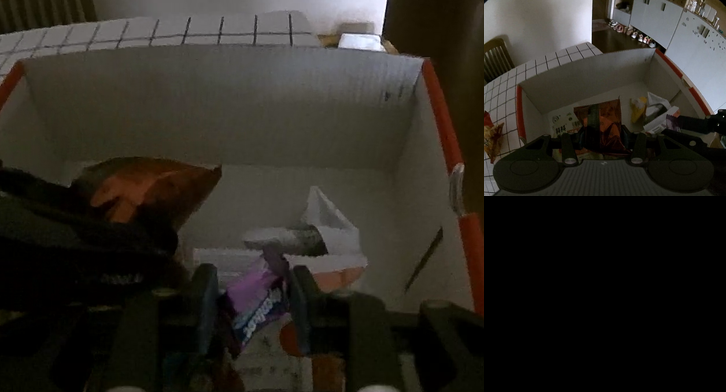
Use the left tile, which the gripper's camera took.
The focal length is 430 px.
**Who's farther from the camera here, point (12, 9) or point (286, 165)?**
Point (12, 9).

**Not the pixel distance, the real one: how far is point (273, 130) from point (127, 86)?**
4.3 inches.

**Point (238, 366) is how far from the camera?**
7.0 inches.

